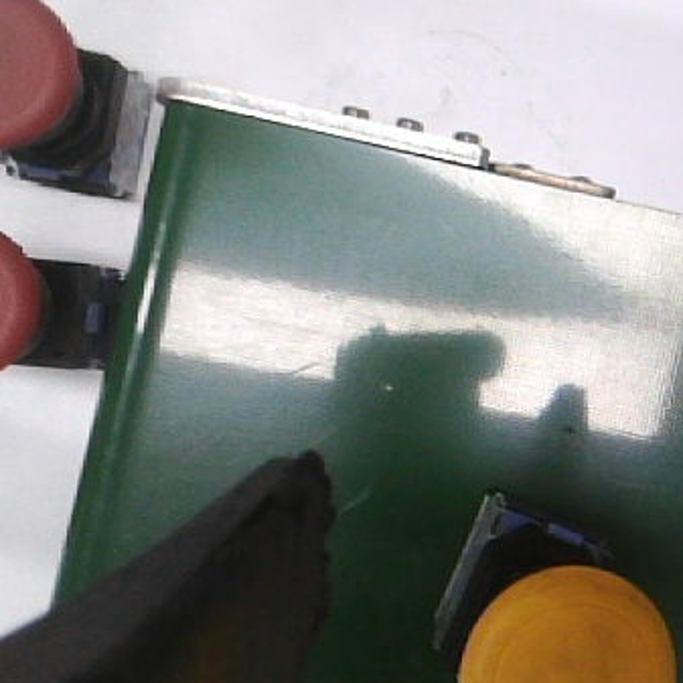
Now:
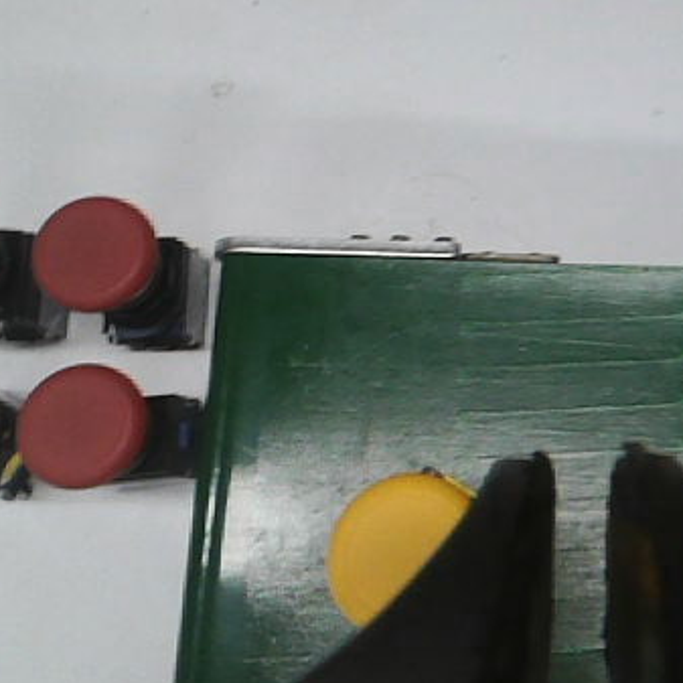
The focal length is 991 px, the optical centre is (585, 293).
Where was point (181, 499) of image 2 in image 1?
[83, 393]
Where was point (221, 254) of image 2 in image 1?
[166, 98]
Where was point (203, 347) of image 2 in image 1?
[133, 202]
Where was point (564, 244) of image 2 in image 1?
[608, 158]
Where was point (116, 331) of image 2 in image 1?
[17, 164]
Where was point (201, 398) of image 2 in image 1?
[120, 264]
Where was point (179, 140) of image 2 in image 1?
out of view
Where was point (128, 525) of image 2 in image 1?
[6, 408]
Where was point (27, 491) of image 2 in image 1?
out of view
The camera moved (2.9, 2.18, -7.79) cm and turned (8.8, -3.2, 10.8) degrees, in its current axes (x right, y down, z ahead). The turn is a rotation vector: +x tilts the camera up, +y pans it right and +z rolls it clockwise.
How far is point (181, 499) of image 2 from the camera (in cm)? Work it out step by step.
Same point in image 1: (83, 393)
Lens distortion: small
Corrected for the turn = (83, 393) rotated by (-8.8, 3.2, -10.8) degrees = (176, 634)
Shift in y = 634 - 499 = 135 px
Pixels from centre = 634 - 293 = 341 px
Depth = (focal length · move down - pixels from centre · move ahead) / shift = (991 · 2.18 - 341 · (-7.79)) / 135 = (2160.38 - (-2656.39)) / 135 = 4816.77 / 135 = 35.7 cm
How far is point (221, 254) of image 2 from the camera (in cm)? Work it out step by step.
Same point in image 1: (166, 98)
Lens distortion: small
Corrected for the turn = (166, 98) rotated by (-8.8, 3.2, -10.8) degrees = (220, 328)
Shift in y = 328 - 254 = 74 px
Pixels from centre = 328 - 293 = 35 px
Depth = (focal length · move down - pixels from centre · move ahead) / shift = (991 · 2.18 - 35 · (-7.79)) / 74 = (2160.38 - (-272.65)) / 74 = 2433.03 / 74 = 32.9 cm
